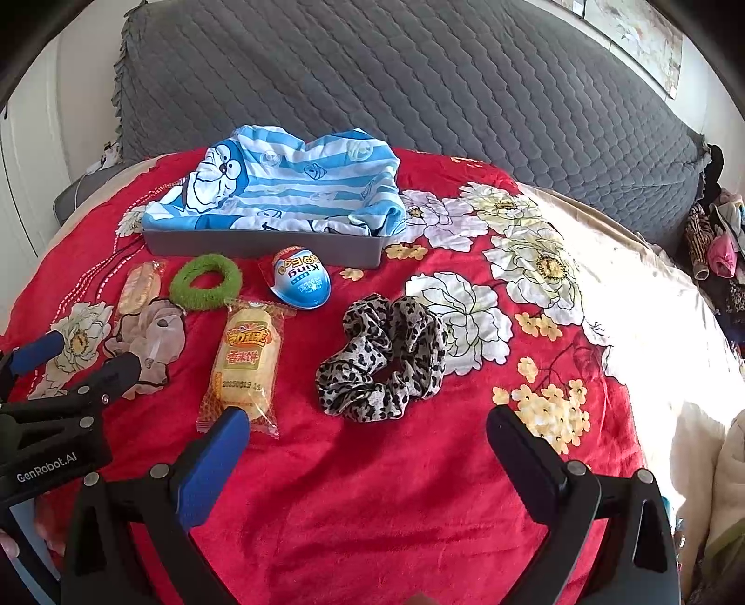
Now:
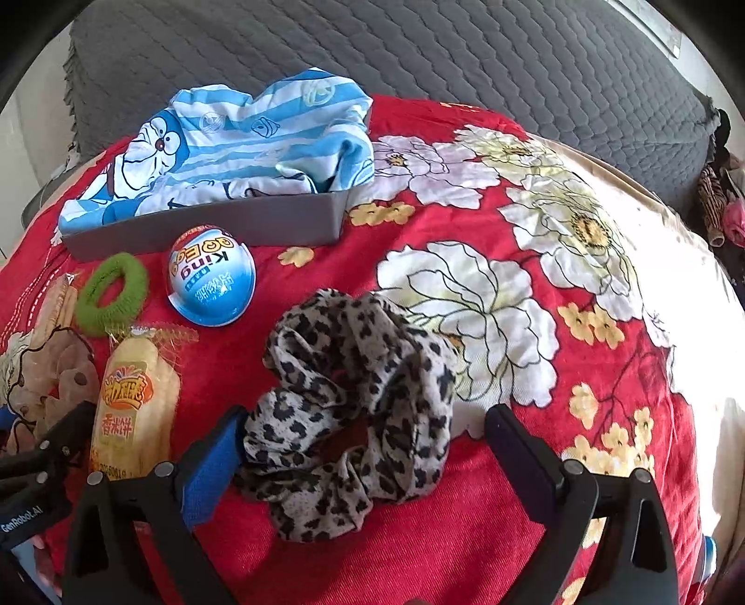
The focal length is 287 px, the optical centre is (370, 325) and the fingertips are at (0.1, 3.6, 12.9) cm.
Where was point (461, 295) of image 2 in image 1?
[453, 303]
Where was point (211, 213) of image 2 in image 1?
[298, 238]
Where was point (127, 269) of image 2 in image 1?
[225, 265]
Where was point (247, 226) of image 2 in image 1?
[323, 251]
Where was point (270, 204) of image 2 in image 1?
[341, 239]
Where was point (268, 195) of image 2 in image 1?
[340, 233]
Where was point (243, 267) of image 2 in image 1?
[325, 276]
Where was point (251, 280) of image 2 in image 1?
[328, 284]
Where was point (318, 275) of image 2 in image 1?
[368, 286]
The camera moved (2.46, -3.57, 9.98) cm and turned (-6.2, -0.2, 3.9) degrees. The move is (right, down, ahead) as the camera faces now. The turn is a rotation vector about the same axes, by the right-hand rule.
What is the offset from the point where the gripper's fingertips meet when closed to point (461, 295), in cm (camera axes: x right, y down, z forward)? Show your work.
In image 1: (453, 303)
Lens distortion: small
Corrected for the turn = (453, 303) rotated by (6.2, 0.2, -3.9) degrees = (453, 266)
Parallax in y = 266 - 295 = -29 px
Pixels from centre = 266 - 325 = -59 px
Depth = (focal length * move down - pixels from centre * move ahead) / parallax = (287 * (-3.57) - (-59) * 9.98) / (-29) = (-1024.59 - (-588.82)) / (-29) = -435.77 / (-29) = 15.0 cm
Right of the camera: about 4.9 cm
Down from the camera: about -1.6 cm
From the fingertips = (right, down, depth) - fingertips = (4.9, -1.6, 15.0) - (0.1, 3.6, 12.9) = (4.8, -5.2, 2.1) cm
Would the fingertips close on that exact spot? no
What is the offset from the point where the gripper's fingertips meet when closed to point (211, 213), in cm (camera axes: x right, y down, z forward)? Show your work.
In image 1: (298, 238)
Lens distortion: too large to triangulate
Depth: about 15.0 cm
Right of the camera: about -10.0 cm
Down from the camera: about -7.1 cm
From the fingertips = (right, down, depth) - fingertips = (-10.0, -7.1, 15.0) - (0.1, 3.6, 12.9) = (-10.1, -10.7, 2.1) cm
Would the fingertips close on that exact spot? no
